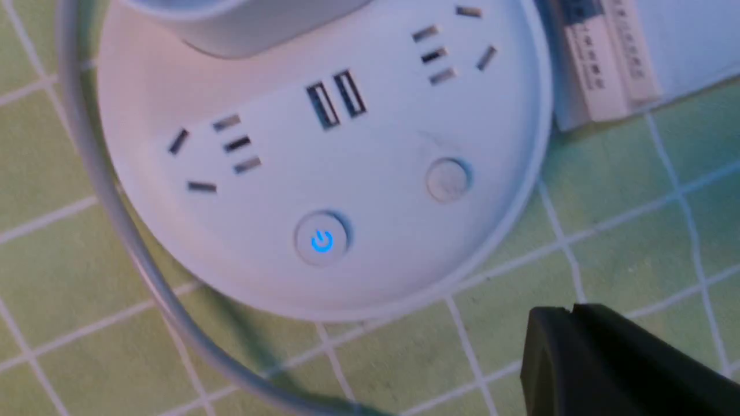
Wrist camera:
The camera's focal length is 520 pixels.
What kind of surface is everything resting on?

A green tiled surface with pale grout lines.

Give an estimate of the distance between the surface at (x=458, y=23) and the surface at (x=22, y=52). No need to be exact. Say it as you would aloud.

Fourteen centimetres

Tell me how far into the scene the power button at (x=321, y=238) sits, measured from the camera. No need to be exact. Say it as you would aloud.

Fifteen centimetres

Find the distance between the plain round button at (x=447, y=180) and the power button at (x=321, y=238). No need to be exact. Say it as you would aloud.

Four centimetres

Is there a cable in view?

Yes, a pale cable curves down the left side.

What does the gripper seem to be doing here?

It seems to be hovering near a white appliance base, perhaps about to press one of its buttons.

